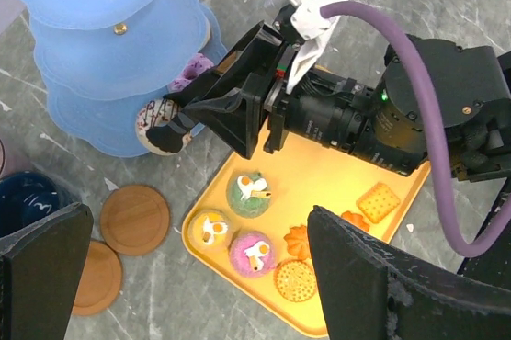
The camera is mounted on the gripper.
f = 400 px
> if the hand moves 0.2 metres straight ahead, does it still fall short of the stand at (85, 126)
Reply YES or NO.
YES
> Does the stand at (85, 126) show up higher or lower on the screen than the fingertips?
higher
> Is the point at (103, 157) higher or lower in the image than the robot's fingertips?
higher
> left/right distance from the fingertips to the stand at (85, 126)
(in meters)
0.167 metres to the left
